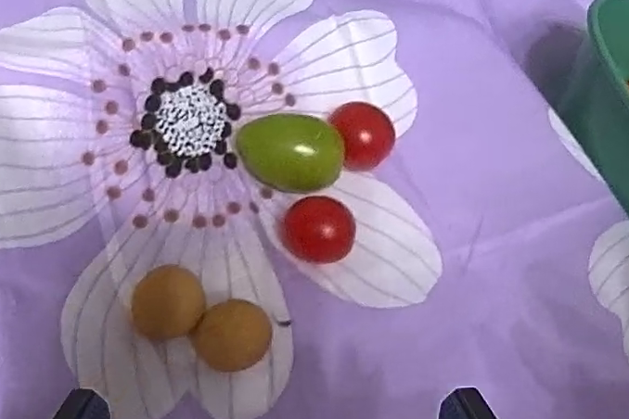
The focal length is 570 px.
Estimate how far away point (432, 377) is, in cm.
21.8
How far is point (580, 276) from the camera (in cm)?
24.1
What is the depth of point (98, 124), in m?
0.228
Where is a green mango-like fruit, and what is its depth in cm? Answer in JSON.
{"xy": [289, 151], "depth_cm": 23.4}
